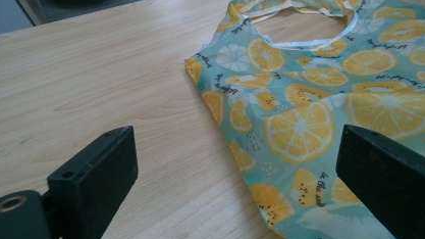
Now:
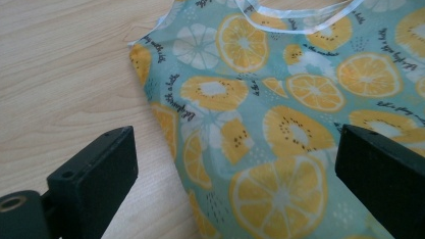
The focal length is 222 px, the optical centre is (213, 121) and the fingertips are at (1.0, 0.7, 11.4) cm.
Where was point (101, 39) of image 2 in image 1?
[148, 71]
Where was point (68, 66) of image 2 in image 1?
[125, 89]
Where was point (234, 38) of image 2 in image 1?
[258, 52]
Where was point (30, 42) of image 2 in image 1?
[97, 76]
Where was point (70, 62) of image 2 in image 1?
[127, 87]
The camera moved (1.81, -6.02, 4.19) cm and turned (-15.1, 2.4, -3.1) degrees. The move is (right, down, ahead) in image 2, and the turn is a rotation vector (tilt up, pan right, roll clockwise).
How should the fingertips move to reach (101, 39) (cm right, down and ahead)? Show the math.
In image 1: (148, 71)
Lens distortion: small
With the camera's turn undone = (148, 71) rotated by (15.1, -2.4, 3.1) degrees = (135, -2)
Disparity in y = -2 - 39 = -41 px
Pixels from centre = -2 - 121 = -123 px
Depth = (focal length * move down - pixels from centre * move ahead) / disparity = (222 * (-6.02) - (-123) * 4.19) / (-41) = (-1336.44 - (-515.37)) / (-41) = -821.07 / (-41) = 20.0 cm
Right of the camera = (x - centre x) * depth / focal length = (101 - 213) * 20.0 / 222 = -10.1 cm
Down from the camera = (y - centre y) * depth / focal length = (39 - 121) * 20.0 / 222 = -7.4 cm
From the fingertips = (right, down, depth) - fingertips = (-10.1, -7.4, 20.0) - (1.0, 0.7, 11.4) = (-11.1, -8.1, 8.6) cm
Would the fingertips close on that exact spot? no
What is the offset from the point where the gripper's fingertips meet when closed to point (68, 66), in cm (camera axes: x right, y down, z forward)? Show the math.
In image 1: (125, 89)
Lens distortion: small
With the camera's turn undone = (125, 89) rotated by (15.1, -2.4, 3.1) degrees = (110, 18)
Disparity in y = 18 - 66 = -48 px
Pixels from centre = 18 - 121 = -103 px
Depth = (focal length * move down - pixels from centre * move ahead) / disparity = (222 * (-6.02) - (-103) * 4.19) / (-48) = (-1336.44 - (-431.57)) / (-48) = -904.87 / (-48) = 18.9 cm
Right of the camera = (x - centre x) * depth / focal length = (68 - 213) * 18.9 / 222 = -12.3 cm
Down from the camera = (y - centre y) * depth / focal length = (66 - 121) * 18.9 / 222 = -4.7 cm
From the fingertips = (right, down, depth) - fingertips = (-12.3, -4.7, 18.9) - (1.0, 0.7, 11.4) = (-13.3, -5.4, 7.5) cm
Would the fingertips close on that exact spot? no
